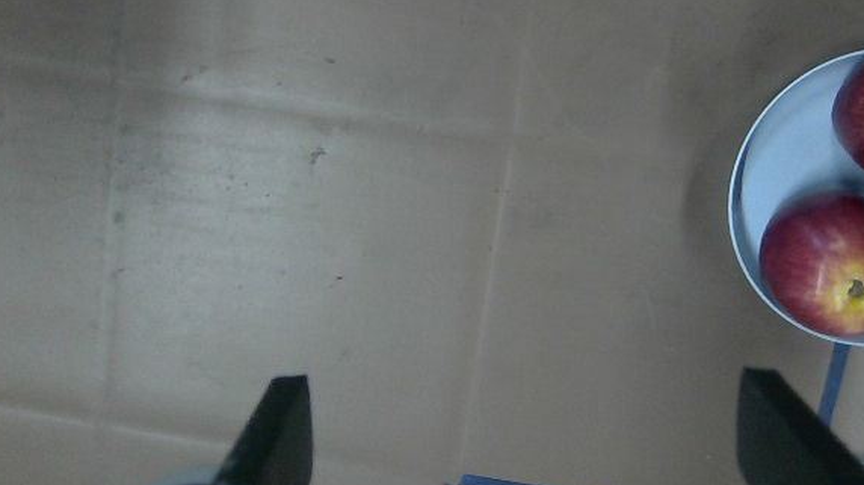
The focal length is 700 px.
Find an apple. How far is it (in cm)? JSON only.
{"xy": [825, 268], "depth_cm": 37.6}
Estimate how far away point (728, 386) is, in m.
0.46
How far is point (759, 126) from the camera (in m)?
0.42
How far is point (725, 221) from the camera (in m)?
0.44
